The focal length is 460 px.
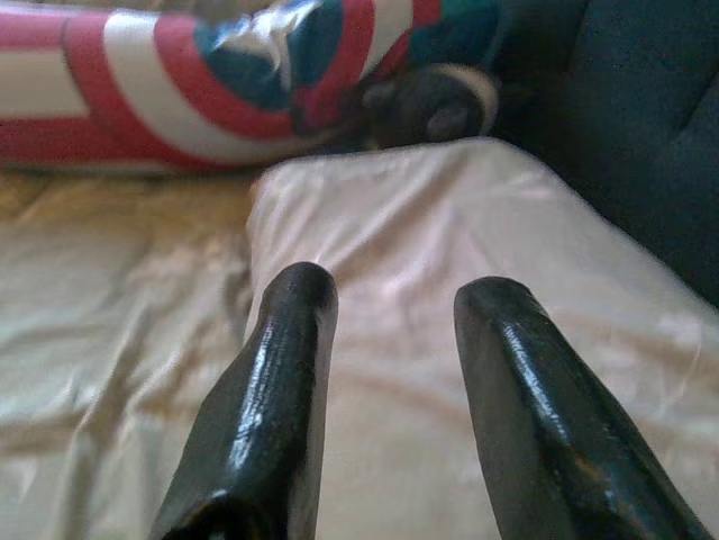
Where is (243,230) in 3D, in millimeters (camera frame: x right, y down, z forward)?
(-152, -52, 600)

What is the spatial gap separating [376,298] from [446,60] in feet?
1.66

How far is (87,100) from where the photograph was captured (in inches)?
22.19

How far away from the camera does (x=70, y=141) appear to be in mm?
590

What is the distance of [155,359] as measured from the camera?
42.0cm

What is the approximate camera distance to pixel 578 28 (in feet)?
2.28

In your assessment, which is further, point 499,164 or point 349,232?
point 499,164

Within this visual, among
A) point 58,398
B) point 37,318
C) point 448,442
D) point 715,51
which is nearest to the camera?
point 448,442

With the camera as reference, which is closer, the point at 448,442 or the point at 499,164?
the point at 448,442

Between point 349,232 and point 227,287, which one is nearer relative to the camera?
point 349,232

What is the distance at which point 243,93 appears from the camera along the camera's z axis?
59.8 centimetres

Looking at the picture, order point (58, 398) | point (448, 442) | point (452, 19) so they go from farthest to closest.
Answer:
1. point (452, 19)
2. point (58, 398)
3. point (448, 442)

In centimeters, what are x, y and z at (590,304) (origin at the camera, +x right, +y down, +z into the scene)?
(18.3, 2.7, 35.7)

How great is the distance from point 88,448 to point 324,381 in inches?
14.06

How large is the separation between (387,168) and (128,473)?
15.62 inches

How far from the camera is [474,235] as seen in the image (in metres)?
0.43

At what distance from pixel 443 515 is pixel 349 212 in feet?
0.99

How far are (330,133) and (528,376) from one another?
0.67 m

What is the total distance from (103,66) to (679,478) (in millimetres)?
685

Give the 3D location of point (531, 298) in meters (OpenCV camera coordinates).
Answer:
(0.035, 0.006, 0.093)

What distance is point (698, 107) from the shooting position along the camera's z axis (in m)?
0.54

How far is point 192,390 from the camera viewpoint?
0.40 meters

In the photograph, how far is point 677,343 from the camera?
1.065 ft
